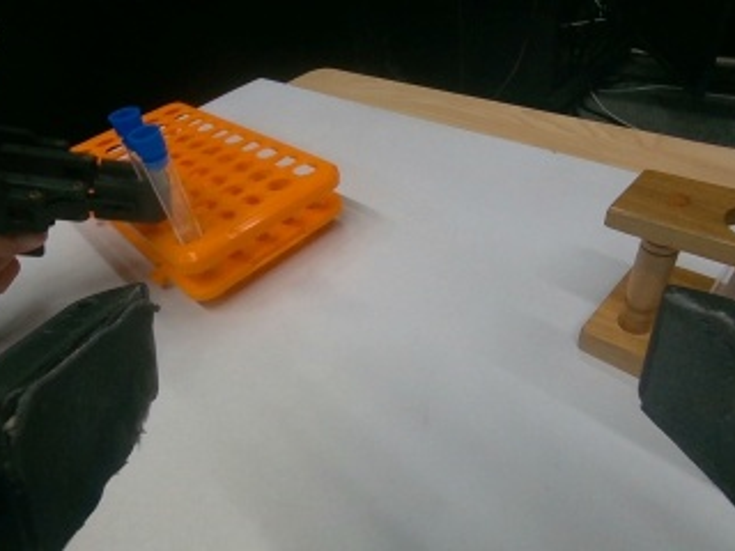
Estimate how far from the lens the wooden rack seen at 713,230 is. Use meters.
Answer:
roughly 0.177 meters
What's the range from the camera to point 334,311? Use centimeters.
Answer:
roughly 29.7 centimeters
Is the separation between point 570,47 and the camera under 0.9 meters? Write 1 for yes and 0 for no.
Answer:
0
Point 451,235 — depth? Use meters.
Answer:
roughly 0.334 meters
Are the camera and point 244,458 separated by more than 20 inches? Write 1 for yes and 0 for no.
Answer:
0
